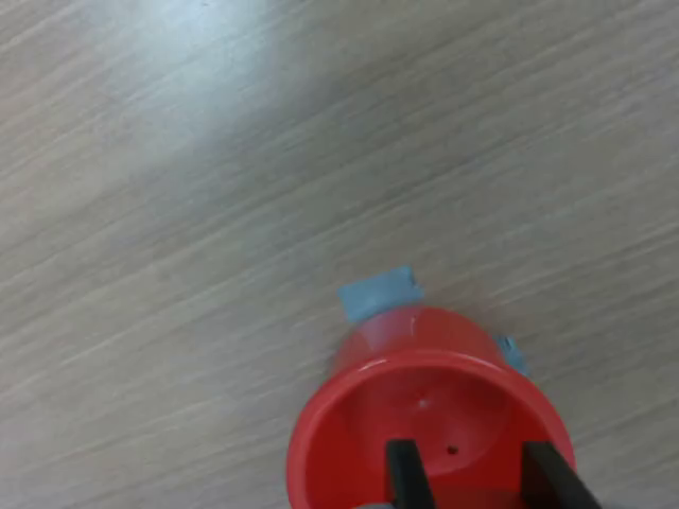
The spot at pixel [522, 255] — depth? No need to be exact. 27 cm.
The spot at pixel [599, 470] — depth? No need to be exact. 29 cm.
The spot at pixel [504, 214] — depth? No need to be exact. 27 cm.
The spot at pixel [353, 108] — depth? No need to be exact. 26 cm.
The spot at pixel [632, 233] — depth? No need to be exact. 27 cm.
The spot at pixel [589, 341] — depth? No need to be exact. 28 cm.
